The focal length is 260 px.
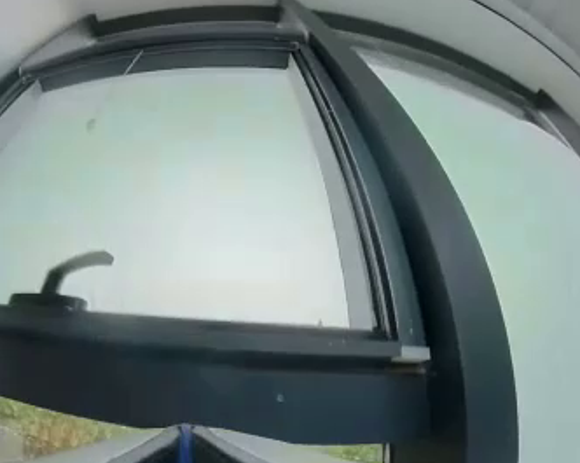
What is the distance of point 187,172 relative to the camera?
408mm

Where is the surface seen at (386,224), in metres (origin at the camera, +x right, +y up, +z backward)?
(0.118, 0.011, -0.344)

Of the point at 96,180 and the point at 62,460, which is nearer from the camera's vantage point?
the point at 62,460

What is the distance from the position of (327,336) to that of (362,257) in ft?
0.404

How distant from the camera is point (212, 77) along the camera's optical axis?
65.9 centimetres

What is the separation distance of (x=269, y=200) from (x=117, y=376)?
30.6cm

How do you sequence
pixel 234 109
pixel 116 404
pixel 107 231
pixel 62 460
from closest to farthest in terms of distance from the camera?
1. pixel 62 460
2. pixel 116 404
3. pixel 107 231
4. pixel 234 109

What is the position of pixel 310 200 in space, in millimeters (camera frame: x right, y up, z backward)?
(29, 46, -412)

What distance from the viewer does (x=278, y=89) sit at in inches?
25.55

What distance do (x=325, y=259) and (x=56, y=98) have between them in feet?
2.782

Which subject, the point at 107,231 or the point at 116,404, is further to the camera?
the point at 107,231

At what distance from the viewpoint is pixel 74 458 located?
38 millimetres

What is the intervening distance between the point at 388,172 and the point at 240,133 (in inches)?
10.53

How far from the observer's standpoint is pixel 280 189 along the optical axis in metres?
0.416

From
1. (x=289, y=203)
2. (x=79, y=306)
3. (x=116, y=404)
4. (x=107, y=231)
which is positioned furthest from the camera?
(x=289, y=203)

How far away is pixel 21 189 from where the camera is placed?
1.105 ft

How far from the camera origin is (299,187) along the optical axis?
16.76 inches

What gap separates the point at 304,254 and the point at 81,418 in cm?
32.0

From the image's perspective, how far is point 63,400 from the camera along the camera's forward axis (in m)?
0.152

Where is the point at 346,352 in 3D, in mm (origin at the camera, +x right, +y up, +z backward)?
(56, -104, -231)

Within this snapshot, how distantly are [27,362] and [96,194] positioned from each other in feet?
0.917

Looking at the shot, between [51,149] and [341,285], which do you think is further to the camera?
[51,149]

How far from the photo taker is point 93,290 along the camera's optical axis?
24.7 centimetres
